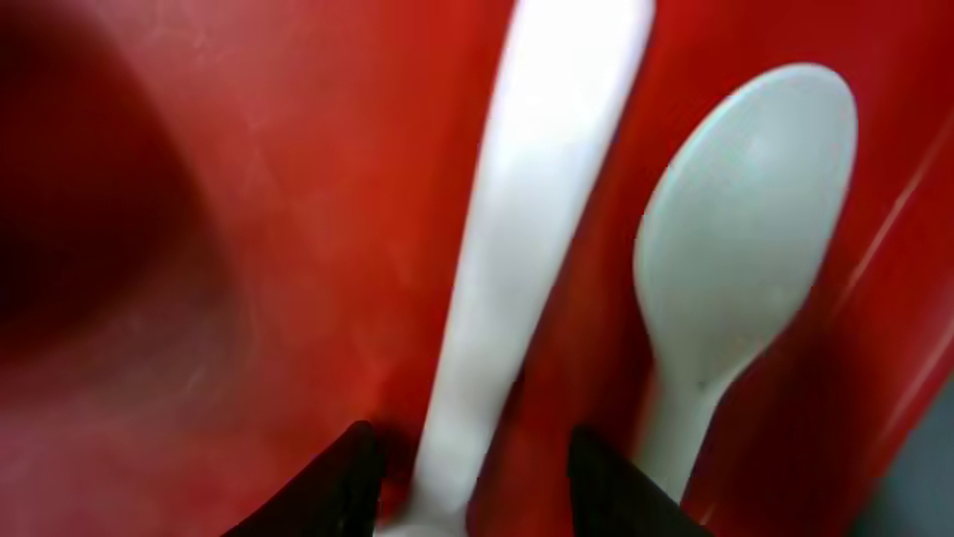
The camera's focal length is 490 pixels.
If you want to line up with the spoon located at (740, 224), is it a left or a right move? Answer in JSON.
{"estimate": "right"}
